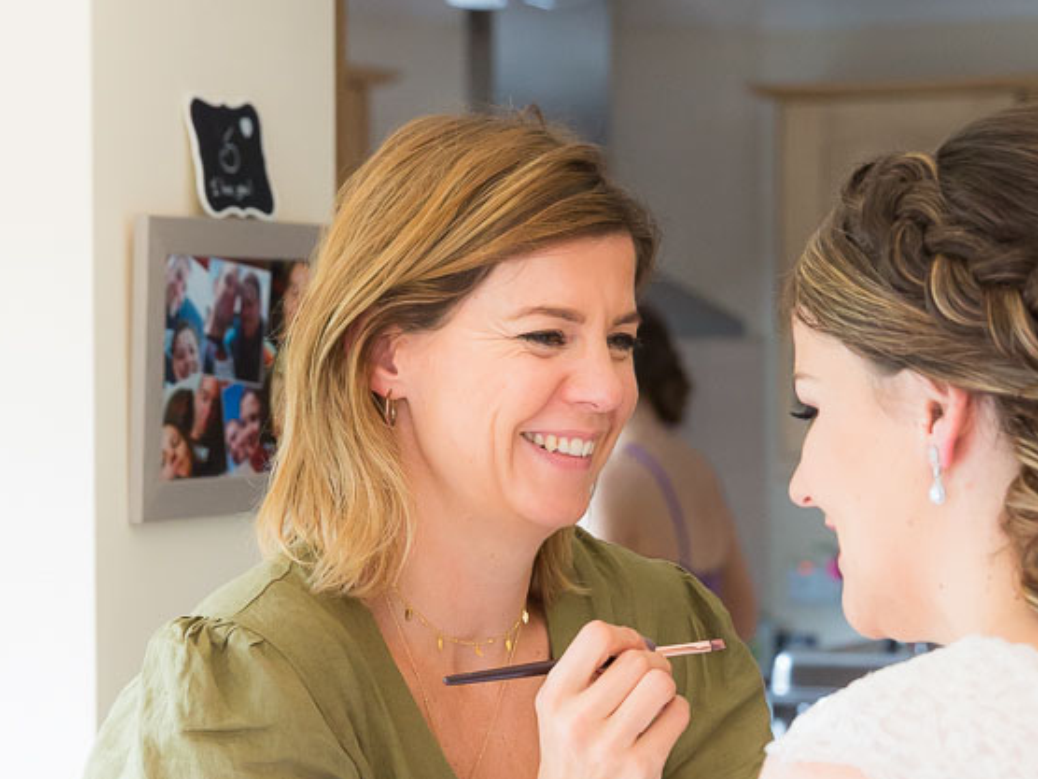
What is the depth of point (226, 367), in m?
2.105
